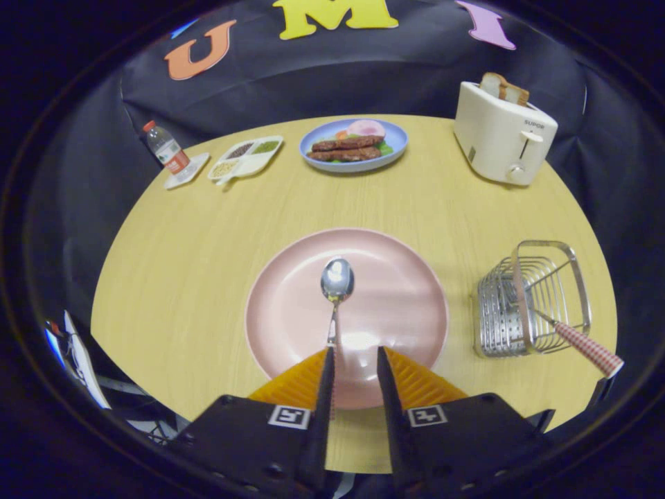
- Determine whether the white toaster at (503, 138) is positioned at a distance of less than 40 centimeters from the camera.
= Yes.
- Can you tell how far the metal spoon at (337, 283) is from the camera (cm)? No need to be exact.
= 22
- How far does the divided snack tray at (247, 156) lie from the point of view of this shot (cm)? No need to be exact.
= 41
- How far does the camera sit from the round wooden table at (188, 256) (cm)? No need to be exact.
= 30
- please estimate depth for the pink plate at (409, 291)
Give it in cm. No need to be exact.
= 21
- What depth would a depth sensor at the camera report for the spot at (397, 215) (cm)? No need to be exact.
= 28
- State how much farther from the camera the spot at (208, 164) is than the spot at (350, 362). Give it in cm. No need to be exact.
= 29
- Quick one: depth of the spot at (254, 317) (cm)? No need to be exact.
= 21
